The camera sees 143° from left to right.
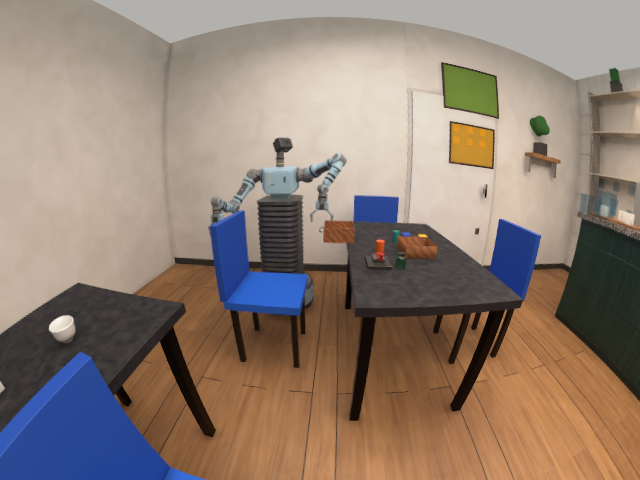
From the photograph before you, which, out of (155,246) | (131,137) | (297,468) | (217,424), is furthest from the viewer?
(155,246)

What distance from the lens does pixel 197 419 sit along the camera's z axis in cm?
88.4

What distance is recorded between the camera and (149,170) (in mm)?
2437

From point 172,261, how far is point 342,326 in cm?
243.5

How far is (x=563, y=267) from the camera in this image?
2.729 metres

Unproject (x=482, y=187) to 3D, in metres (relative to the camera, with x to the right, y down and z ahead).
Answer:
(1.884, -0.609, 2.519)

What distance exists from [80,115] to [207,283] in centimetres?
215.3

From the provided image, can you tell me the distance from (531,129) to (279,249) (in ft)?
11.102

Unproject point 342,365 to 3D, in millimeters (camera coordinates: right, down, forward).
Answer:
(145, 808, 1512)

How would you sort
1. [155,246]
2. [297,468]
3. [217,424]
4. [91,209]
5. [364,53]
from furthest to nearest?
1. [155,246]
2. [364,53]
3. [91,209]
4. [217,424]
5. [297,468]

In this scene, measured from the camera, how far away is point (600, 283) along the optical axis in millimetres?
1183

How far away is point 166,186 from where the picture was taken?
2793 millimetres

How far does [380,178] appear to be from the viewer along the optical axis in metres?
2.637

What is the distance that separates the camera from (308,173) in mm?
1821

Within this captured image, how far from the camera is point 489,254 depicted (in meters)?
2.795

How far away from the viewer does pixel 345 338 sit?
1.788 m

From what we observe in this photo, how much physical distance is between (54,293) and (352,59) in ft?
11.632

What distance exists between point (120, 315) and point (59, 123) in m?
1.843

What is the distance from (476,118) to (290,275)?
2645 millimetres

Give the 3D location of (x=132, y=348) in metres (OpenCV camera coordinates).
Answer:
(-0.525, 0.304, 0.538)

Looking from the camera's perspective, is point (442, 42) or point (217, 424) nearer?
point (217, 424)

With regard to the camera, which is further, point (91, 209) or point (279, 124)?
point (279, 124)
